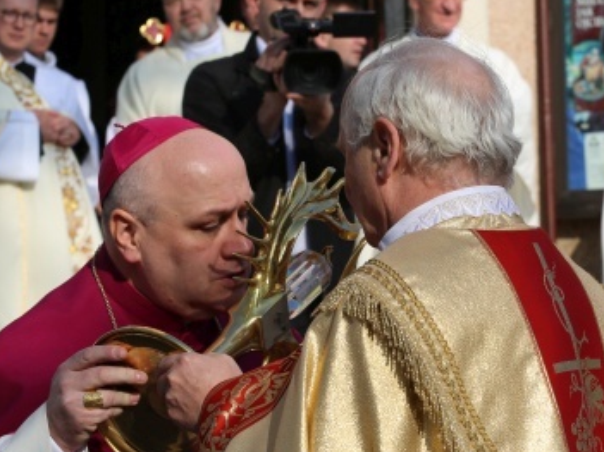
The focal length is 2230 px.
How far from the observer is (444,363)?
11.1 feet

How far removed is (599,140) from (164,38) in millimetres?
2180

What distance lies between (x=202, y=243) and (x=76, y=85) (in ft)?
20.2

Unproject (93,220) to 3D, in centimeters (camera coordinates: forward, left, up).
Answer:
(960, 89, 2)

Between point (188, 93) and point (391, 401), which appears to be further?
point (188, 93)

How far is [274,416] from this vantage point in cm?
345

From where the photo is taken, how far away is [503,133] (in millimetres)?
3550

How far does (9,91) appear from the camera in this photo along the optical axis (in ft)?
30.8

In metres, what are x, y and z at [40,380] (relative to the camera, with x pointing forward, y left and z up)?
(3.98, 0.47, -0.28)

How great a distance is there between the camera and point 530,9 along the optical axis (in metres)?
11.0

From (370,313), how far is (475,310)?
0.58ft

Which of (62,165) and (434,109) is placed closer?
(434,109)

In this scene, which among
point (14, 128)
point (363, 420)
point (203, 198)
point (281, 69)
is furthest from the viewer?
point (14, 128)

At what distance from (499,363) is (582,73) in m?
7.63

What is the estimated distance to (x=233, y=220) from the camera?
13.2 feet

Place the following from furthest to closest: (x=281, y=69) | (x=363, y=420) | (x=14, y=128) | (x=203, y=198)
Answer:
(x=14, y=128), (x=281, y=69), (x=203, y=198), (x=363, y=420)

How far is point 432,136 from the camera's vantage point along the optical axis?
351 cm

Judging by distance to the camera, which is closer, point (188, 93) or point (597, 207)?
point (188, 93)

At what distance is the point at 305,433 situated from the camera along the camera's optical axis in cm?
335

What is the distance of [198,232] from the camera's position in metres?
4.00

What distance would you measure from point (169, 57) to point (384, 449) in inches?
270

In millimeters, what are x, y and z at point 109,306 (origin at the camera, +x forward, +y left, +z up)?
(4092, 353, -148)

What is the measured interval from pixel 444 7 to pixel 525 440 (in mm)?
5251
